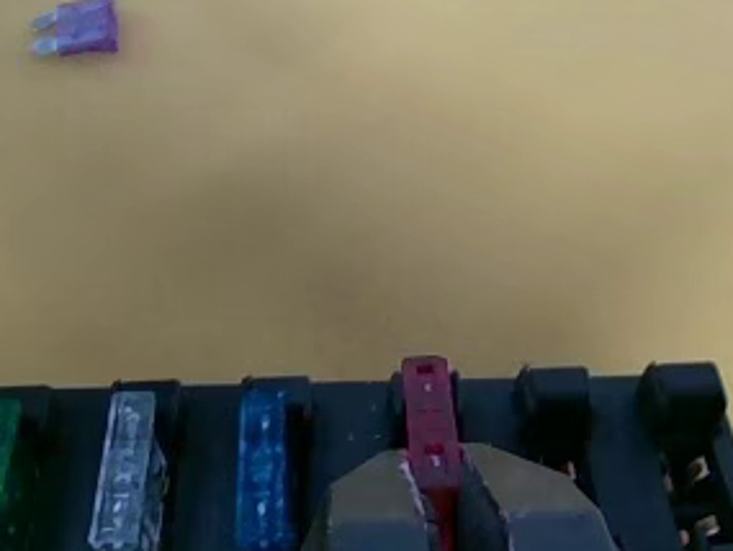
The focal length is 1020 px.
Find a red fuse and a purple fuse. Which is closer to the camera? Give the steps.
Red fuse: at (428, 379), depth: about 11.8 cm
Purple fuse: at (78, 27), depth: about 22.9 cm
Depths: 11.8 < 22.9
Answer: red fuse
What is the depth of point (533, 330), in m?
0.17
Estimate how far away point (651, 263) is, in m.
0.18
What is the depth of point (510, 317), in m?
0.18
